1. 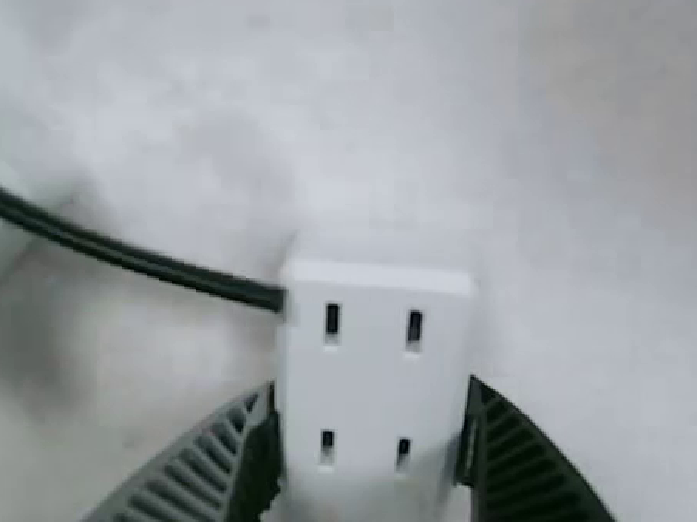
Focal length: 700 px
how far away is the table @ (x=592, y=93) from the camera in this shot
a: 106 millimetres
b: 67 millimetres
a
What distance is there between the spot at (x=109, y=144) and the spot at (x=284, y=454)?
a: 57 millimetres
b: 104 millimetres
a
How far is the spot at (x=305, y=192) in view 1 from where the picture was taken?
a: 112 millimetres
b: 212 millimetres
a
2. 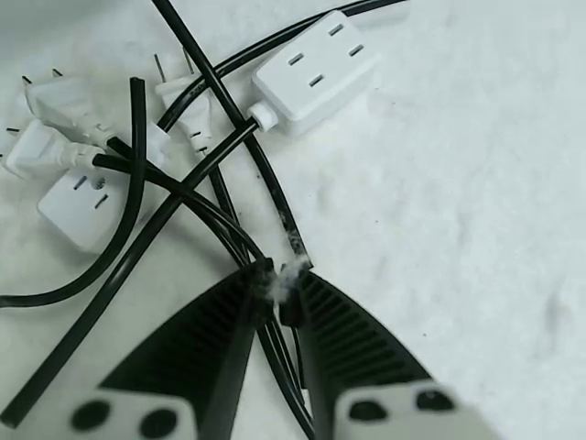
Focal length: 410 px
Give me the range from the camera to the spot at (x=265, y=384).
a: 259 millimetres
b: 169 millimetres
b
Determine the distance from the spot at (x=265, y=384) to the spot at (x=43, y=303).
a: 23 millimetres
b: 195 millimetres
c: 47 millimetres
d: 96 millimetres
d
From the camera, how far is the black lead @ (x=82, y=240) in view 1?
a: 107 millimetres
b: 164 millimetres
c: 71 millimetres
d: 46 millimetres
a
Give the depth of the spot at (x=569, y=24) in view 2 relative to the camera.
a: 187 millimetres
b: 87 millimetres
a
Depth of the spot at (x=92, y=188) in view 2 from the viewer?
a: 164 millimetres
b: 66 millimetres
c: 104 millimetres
a
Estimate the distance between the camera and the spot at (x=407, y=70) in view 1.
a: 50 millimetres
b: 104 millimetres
b
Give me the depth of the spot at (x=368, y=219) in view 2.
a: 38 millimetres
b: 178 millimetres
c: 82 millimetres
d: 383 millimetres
b
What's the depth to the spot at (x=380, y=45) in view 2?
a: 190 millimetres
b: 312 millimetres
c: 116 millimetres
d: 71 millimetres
a
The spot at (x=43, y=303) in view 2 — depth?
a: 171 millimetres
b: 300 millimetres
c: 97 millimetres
a
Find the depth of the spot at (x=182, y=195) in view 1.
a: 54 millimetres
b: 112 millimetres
b
